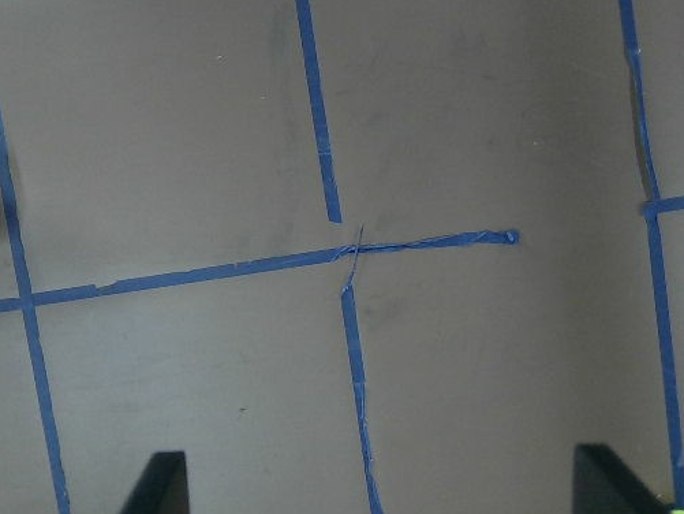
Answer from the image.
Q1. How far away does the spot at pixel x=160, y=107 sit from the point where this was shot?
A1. 0.469 m

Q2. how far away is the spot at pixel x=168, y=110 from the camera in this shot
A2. 0.469 m

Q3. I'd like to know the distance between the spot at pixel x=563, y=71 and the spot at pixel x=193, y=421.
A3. 0.387 m

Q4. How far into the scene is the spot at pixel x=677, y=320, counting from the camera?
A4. 0.492 m

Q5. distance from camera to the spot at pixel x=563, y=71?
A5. 0.471 m

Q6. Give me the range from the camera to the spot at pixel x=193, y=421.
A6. 0.494 m

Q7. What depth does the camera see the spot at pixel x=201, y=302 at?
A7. 0.485 m

